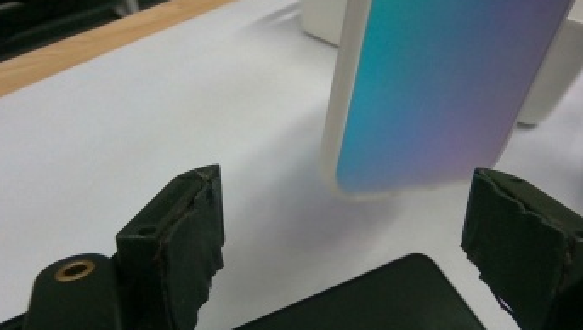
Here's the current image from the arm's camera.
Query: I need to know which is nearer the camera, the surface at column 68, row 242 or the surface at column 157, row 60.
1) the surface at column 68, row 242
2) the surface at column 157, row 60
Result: 1
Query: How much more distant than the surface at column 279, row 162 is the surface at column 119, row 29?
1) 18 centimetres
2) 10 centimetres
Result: 1
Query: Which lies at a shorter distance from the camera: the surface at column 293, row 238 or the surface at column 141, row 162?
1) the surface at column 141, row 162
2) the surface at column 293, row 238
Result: 2
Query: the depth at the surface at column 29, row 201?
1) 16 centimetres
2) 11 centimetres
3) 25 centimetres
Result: 3
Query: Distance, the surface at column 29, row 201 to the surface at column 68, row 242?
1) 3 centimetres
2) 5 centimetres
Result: 2
